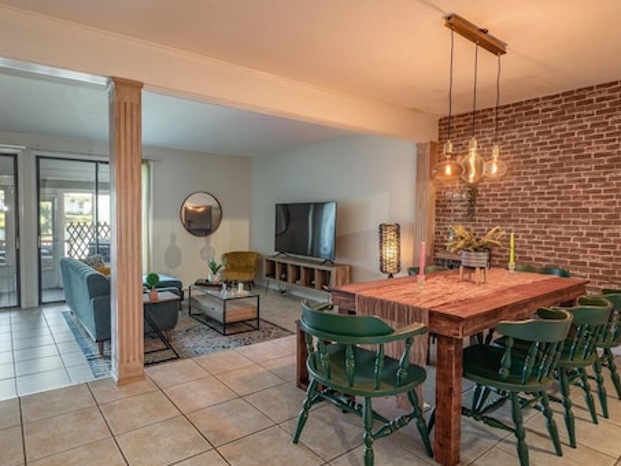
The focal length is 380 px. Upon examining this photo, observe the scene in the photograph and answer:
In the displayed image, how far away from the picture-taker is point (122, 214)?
2.68 m

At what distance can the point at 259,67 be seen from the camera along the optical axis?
3.30 m

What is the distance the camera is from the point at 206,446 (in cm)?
211

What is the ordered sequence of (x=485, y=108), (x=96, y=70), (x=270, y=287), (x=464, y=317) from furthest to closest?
(x=270, y=287) > (x=485, y=108) > (x=96, y=70) > (x=464, y=317)

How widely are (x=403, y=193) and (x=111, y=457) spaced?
4.52 metres

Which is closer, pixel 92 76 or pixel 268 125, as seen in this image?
pixel 92 76

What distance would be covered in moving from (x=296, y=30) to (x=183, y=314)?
3.89 meters

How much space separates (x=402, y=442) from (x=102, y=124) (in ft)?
15.8

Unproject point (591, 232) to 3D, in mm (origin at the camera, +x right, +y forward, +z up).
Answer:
(2747, 4172, 2)

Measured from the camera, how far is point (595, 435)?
252 cm

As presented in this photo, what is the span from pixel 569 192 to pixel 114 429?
4.68m

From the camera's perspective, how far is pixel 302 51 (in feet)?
9.87

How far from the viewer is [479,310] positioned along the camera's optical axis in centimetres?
217

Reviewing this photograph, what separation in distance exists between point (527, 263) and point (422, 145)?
1.86 metres

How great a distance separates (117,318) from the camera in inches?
107

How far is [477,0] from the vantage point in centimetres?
245

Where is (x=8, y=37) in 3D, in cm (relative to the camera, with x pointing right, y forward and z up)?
(-192, 217, 124)

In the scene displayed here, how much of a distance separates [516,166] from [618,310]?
2.23 metres

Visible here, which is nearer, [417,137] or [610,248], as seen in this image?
[610,248]

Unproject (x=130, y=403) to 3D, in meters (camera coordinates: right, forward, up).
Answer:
(-1.27, 2.50, -1.21)

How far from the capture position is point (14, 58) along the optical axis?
7.20ft

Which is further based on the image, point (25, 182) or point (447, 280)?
point (25, 182)

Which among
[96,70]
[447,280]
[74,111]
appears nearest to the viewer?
[96,70]
